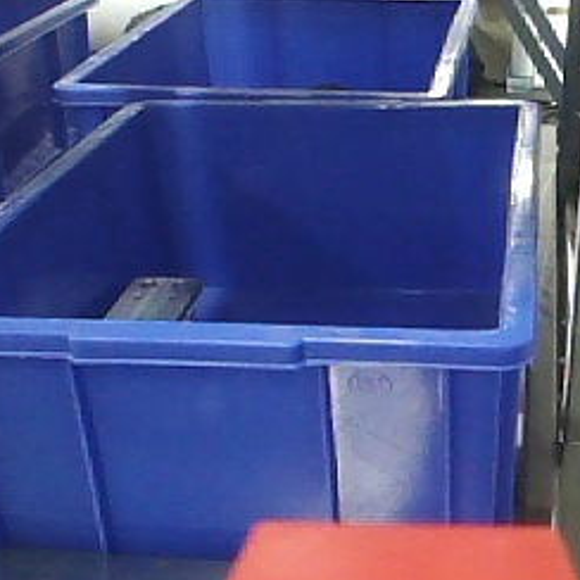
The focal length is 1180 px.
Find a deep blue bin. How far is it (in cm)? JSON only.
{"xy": [236, 46], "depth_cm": 141.4}
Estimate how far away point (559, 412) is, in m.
0.794
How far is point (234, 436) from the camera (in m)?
0.629
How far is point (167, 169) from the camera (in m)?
1.009
